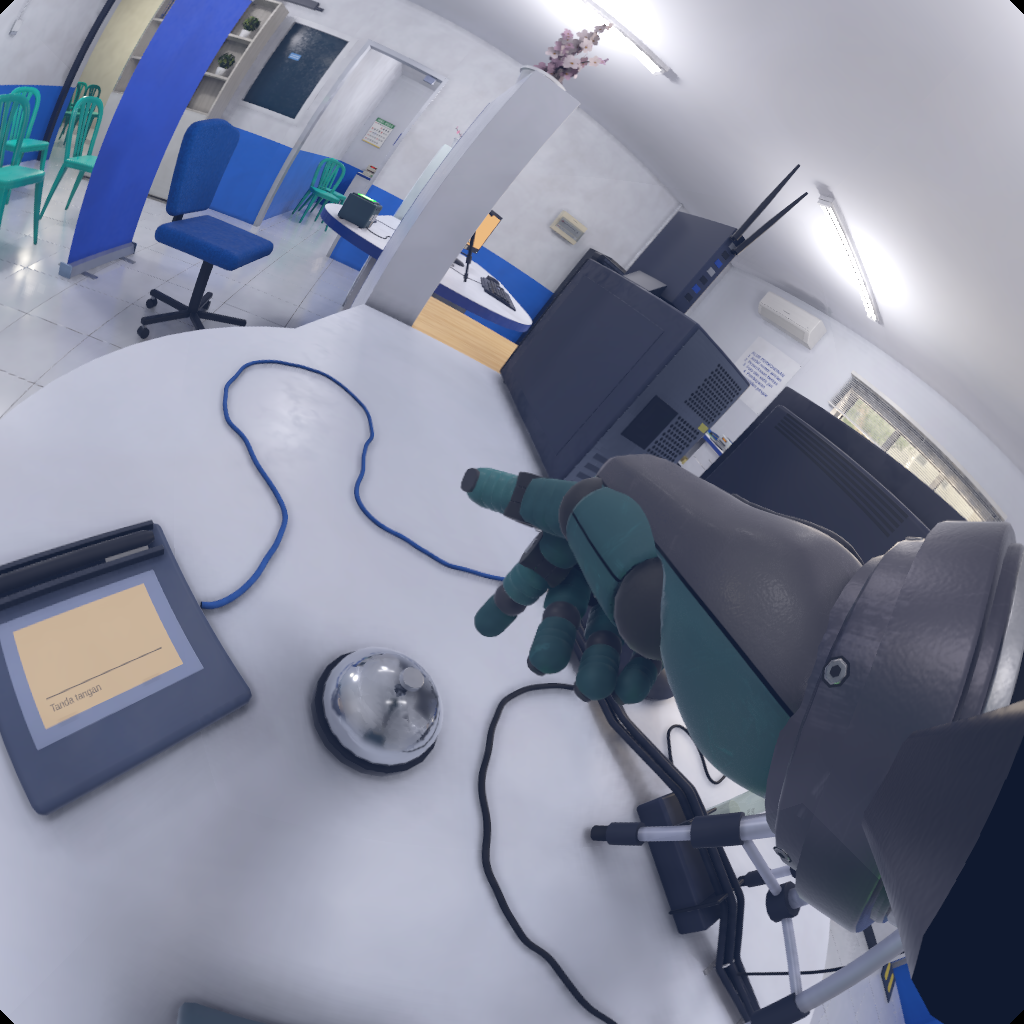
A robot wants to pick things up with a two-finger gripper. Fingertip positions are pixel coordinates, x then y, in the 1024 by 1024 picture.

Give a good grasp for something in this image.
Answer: [[341, 650], [425, 763]]

